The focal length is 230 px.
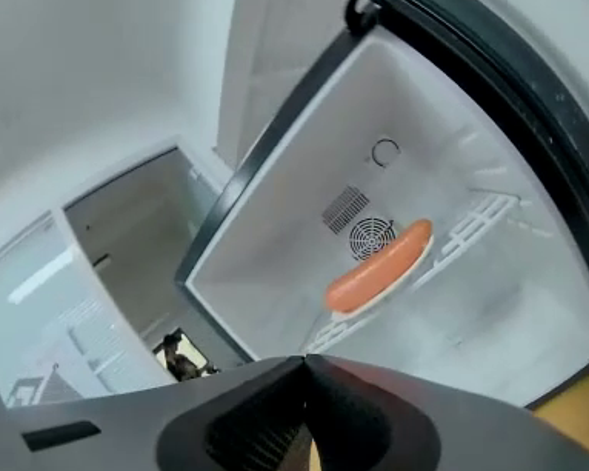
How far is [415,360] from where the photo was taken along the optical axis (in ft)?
1.317

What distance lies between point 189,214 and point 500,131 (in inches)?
93.63

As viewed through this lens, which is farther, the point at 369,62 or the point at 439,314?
the point at 439,314

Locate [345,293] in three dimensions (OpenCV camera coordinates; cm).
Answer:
(6.6, 7.5, 29.2)

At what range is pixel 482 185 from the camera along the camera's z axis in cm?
23.6

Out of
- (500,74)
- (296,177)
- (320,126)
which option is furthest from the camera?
(296,177)

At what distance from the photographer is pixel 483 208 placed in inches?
8.64

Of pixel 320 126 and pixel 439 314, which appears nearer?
pixel 320 126

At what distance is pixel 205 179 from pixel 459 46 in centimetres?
164.0

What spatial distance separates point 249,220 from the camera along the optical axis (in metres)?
0.296

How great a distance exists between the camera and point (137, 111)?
1.512 metres

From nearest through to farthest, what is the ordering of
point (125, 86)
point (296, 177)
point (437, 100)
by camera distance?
point (437, 100), point (296, 177), point (125, 86)

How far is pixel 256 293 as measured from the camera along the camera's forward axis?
38.7 centimetres

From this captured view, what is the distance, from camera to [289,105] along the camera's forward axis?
0.203 metres

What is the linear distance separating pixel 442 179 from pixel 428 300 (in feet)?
0.737

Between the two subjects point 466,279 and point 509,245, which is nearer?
point 509,245

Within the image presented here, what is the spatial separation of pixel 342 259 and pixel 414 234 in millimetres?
202

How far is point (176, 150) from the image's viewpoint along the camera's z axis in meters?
1.589

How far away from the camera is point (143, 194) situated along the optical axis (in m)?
1.699

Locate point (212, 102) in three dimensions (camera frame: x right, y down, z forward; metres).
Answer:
(-0.536, -0.866, 1.372)

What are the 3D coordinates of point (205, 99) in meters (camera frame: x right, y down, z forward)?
(-0.607, -0.918, 1.407)

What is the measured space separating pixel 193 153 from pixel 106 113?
73.9 cm

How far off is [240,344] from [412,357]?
14.04 inches
